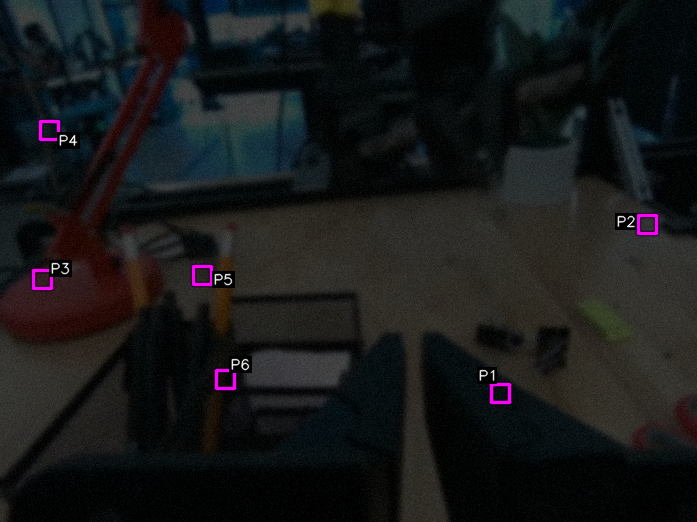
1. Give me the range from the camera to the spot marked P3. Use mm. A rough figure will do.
470 mm.
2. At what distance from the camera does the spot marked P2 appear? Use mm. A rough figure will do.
503 mm.
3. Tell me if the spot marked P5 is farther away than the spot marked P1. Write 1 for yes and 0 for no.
1
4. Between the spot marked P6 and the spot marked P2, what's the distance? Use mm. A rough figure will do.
483 mm.
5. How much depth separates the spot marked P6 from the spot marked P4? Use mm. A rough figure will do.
3298 mm.
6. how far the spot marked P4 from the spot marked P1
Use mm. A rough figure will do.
4243 mm.
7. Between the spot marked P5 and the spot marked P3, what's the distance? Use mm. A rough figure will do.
150 mm.
